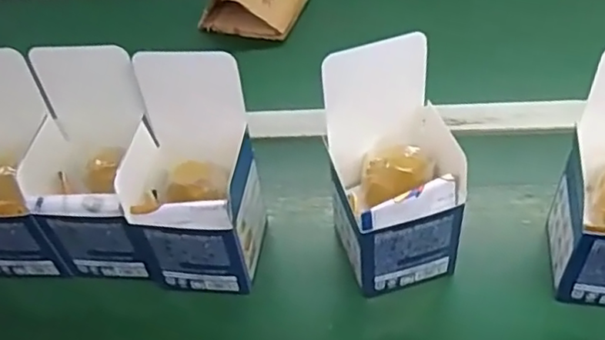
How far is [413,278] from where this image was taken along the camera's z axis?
497 mm

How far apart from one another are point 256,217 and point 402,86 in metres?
0.17

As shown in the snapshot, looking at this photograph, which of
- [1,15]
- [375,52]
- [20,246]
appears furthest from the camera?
[1,15]

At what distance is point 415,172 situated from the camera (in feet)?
1.51

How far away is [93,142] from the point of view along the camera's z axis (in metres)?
0.53

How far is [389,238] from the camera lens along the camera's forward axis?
448 mm

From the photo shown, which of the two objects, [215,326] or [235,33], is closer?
[215,326]

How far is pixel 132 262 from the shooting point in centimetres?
51.9

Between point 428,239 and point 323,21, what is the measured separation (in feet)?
1.49

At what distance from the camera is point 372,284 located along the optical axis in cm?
48.8

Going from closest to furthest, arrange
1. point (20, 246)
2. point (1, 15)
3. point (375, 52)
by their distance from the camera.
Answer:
point (375, 52)
point (20, 246)
point (1, 15)

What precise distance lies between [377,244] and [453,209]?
0.06 metres

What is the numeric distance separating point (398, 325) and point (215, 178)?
20.9 centimetres

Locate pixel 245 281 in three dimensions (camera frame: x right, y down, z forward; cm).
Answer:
(-4.8, 9.3, 50.7)

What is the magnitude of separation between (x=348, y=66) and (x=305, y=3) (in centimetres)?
38.3

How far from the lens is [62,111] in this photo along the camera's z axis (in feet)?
1.67

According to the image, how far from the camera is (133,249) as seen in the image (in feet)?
1.64

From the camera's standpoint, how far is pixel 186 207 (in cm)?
46.0

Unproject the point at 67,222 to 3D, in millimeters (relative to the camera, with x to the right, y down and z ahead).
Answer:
(-187, 42, 484)

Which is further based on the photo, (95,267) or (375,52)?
(95,267)

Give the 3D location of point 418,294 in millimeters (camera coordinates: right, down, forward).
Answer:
(103, 110, 538)

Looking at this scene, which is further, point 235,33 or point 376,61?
point 235,33

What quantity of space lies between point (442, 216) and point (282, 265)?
0.17 metres
